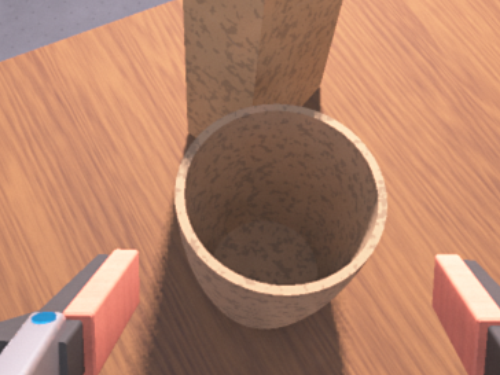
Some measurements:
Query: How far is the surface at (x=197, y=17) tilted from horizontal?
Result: roughly 90 degrees
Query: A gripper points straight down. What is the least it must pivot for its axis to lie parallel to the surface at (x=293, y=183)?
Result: roughly 9 degrees
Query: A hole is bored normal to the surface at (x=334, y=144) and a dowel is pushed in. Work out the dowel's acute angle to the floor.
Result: roughly 2 degrees
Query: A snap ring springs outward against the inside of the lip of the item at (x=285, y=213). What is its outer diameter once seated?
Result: roughly 2.6 inches
